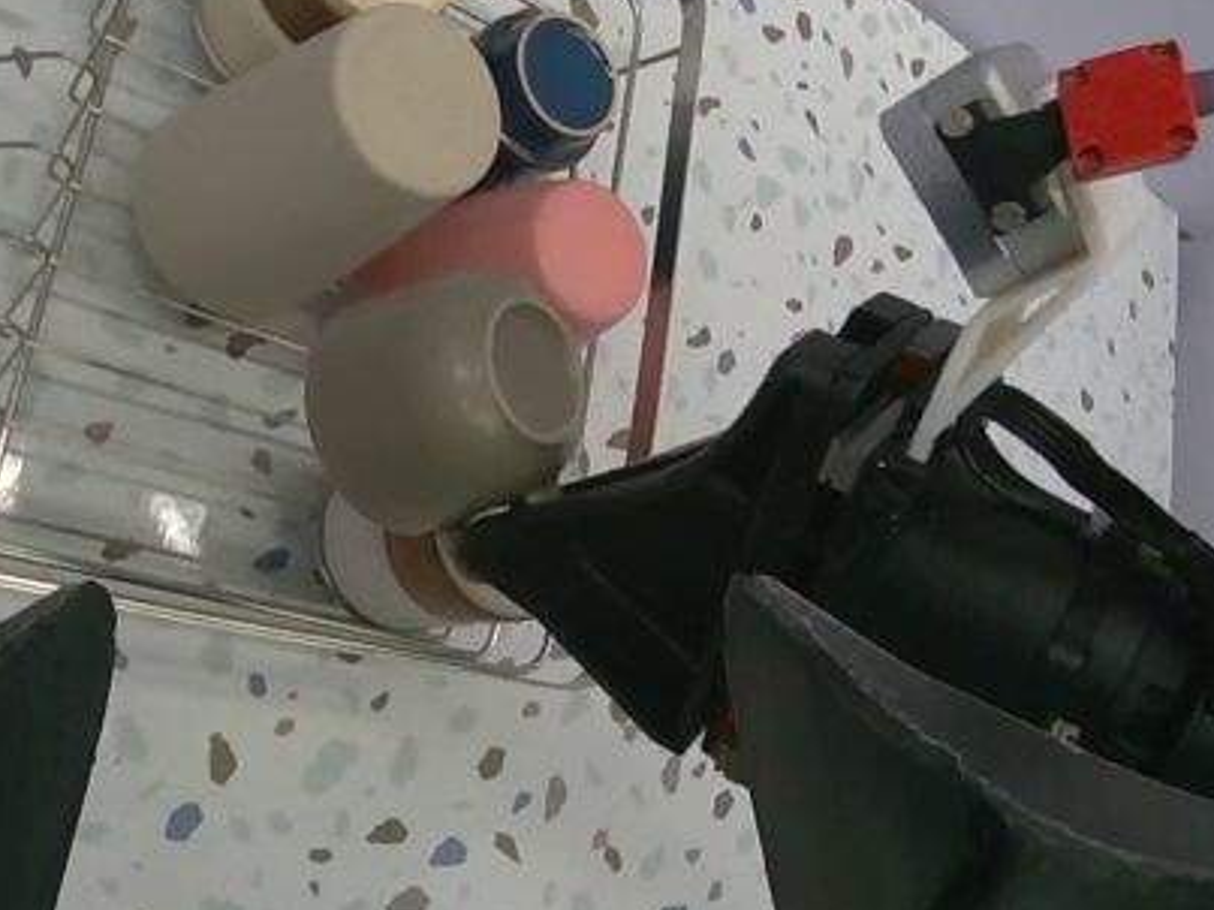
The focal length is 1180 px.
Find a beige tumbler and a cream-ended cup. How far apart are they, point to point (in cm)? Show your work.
Beige tumbler: pixel (302, 167), depth ~ 35.1 cm
Cream-ended cup: pixel (444, 381), depth ~ 28.5 cm
Gap across the image ~ 7.9 cm
Depth gap = 35.1 - 28.5 = 6.6 cm
Total distance = sqrt(gap across the image**2 + depth gap**2) = sqrt(7.9**2 + 6.6**2) = 10.3 cm
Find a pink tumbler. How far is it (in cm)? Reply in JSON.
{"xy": [564, 236], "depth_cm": 40.7}
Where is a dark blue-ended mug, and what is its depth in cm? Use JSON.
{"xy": [549, 64], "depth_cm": 44.6}
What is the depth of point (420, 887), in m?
0.491
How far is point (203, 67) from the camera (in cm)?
48.3
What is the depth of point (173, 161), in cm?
40.4
